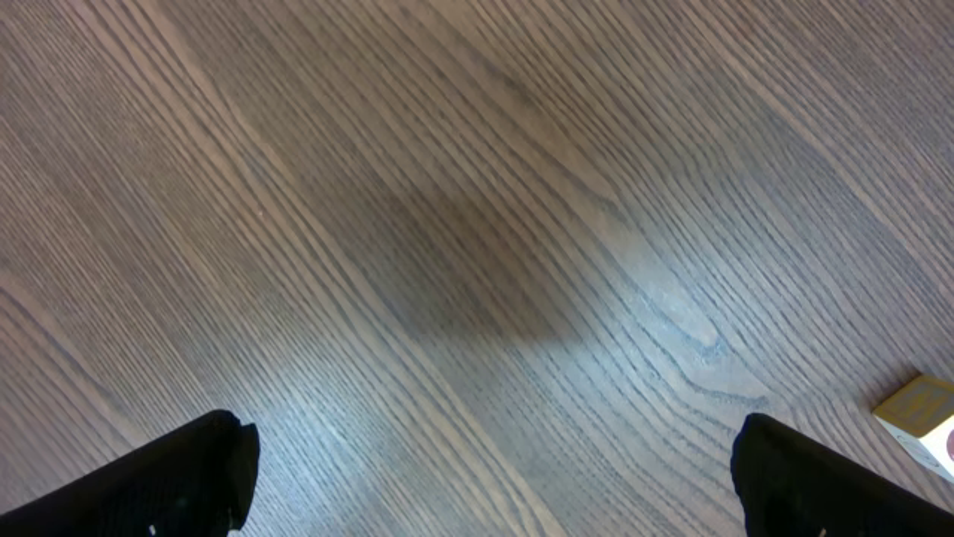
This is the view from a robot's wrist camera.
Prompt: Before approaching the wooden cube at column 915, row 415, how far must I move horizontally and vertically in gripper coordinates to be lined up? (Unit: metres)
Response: 0.191 metres to the right; 0.077 metres down

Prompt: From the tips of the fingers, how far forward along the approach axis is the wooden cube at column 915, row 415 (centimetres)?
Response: 9.0 centimetres

